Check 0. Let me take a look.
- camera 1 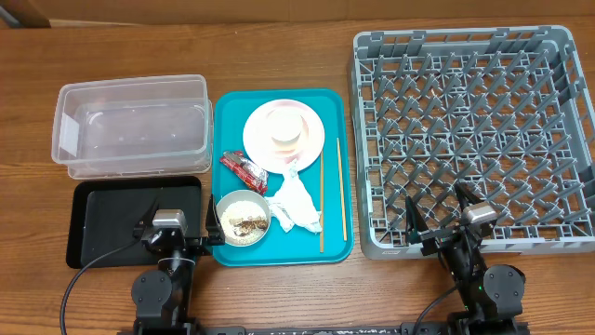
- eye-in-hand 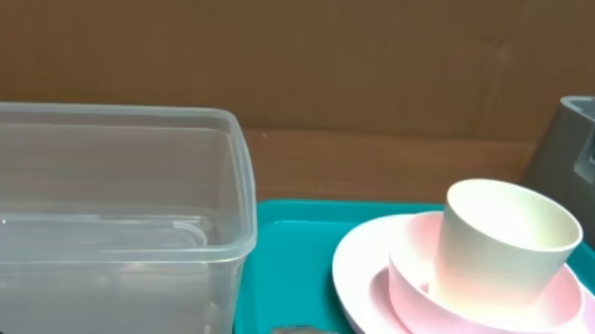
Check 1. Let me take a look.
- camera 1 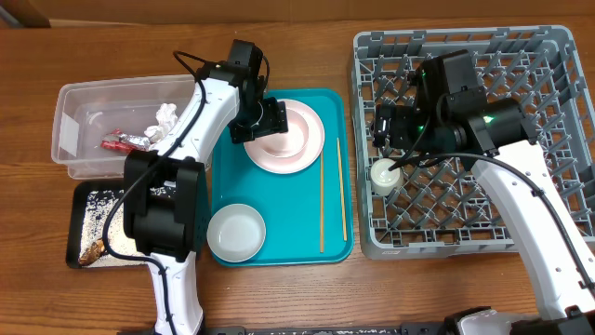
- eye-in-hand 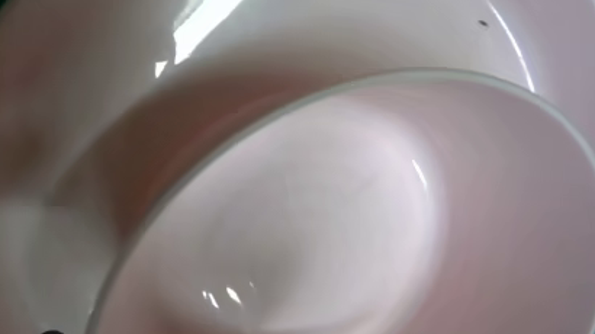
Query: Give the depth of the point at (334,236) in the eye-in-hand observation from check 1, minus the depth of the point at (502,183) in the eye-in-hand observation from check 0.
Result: -182 mm
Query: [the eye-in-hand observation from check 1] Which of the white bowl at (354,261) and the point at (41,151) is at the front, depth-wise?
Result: the point at (41,151)
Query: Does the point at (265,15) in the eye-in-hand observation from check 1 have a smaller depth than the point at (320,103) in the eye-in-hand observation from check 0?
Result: yes
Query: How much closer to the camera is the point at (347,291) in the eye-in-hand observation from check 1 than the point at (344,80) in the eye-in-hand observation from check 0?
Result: 443 mm
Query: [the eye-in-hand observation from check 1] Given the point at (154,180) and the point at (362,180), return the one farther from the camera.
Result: the point at (362,180)
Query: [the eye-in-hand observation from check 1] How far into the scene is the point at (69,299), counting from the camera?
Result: 117 mm
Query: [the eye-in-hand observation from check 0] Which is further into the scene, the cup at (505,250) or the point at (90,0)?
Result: the point at (90,0)
